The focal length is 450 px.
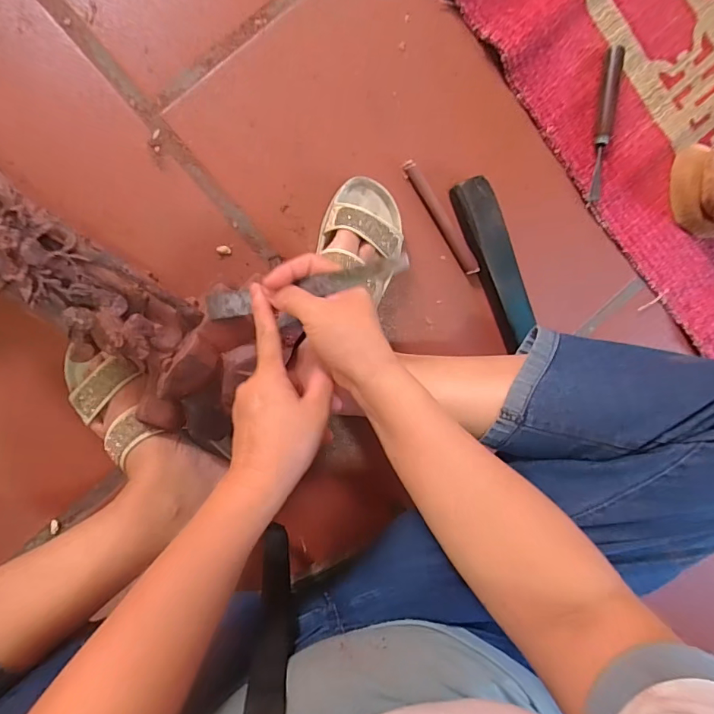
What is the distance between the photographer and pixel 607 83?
1.691ft

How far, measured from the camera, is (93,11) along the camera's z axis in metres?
0.449

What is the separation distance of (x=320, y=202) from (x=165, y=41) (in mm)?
222

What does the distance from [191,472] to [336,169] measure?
353mm

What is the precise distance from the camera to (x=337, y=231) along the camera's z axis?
17.92 inches

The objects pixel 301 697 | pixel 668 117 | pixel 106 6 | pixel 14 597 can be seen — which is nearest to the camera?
pixel 301 697

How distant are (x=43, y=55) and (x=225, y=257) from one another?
260 mm

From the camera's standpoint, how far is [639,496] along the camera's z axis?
339 mm

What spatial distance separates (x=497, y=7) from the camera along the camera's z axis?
0.502 meters

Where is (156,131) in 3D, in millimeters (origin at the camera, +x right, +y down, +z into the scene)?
(-210, -238, 469)

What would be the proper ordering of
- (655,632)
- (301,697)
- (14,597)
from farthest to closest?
(14,597)
(301,697)
(655,632)

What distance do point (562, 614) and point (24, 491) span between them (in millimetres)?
551

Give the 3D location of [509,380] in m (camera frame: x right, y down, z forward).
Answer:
(0.130, 0.020, 0.381)

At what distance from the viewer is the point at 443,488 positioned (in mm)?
299

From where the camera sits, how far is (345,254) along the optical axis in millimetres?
437

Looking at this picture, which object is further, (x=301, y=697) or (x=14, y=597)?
(x=14, y=597)

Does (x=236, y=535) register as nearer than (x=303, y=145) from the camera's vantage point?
Yes

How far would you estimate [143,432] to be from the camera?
0.415 m

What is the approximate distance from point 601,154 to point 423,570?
505mm

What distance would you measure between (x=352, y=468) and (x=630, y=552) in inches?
10.76

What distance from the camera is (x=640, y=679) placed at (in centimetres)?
20.7

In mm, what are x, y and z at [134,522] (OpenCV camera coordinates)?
(-189, 140, 378)

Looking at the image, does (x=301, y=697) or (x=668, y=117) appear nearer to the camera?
(x=301, y=697)
